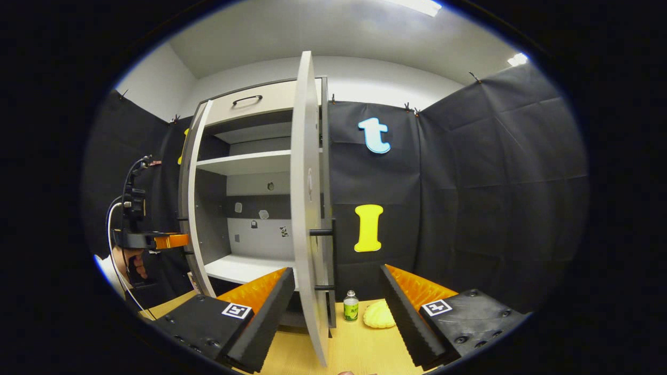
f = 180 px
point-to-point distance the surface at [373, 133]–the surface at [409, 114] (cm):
47
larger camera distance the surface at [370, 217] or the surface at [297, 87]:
surface at [370, 217]
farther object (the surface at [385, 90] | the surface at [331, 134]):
surface at [385, 90]
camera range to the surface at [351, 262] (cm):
103
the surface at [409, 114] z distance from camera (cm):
124
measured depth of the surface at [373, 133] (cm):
116
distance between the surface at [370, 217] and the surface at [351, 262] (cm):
36
